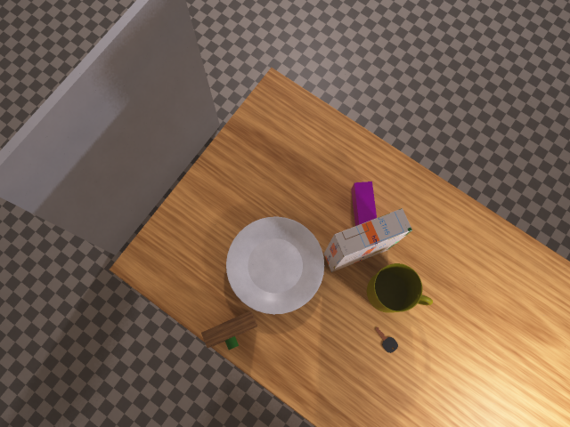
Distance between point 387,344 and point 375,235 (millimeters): 267
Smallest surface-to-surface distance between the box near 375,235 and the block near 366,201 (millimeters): 10
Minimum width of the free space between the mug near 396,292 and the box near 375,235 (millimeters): 33
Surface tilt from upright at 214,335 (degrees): 90
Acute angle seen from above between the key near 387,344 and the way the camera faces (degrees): 41
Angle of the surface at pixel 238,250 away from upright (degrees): 65
